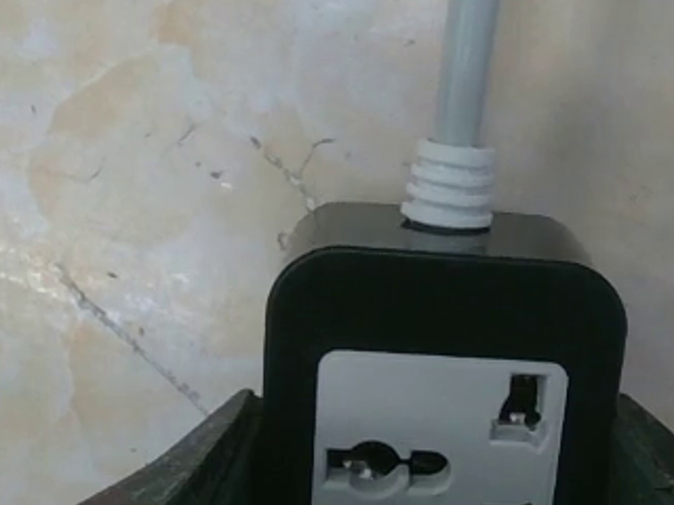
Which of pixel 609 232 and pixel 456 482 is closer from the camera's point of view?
pixel 456 482

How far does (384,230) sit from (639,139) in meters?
0.054

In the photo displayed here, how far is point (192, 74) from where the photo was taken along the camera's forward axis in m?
0.155

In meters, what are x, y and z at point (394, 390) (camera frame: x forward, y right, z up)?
(0.121, 0.008, -0.018)

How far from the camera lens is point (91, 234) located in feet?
0.527

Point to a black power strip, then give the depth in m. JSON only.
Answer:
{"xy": [441, 381], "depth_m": 0.121}

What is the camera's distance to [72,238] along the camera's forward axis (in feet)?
0.528

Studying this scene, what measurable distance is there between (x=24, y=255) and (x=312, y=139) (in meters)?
0.053

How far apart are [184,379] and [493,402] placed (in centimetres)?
6.4

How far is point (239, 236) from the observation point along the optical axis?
0.159 m

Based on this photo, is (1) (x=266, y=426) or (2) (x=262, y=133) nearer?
(1) (x=266, y=426)

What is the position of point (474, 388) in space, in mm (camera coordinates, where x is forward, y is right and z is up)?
(120, 19, -18)

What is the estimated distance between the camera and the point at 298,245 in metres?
0.128

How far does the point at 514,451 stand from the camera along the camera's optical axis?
0.121 m

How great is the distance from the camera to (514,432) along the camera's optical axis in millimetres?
122

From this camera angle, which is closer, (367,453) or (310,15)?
(367,453)

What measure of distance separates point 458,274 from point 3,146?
84mm

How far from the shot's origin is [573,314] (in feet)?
0.388
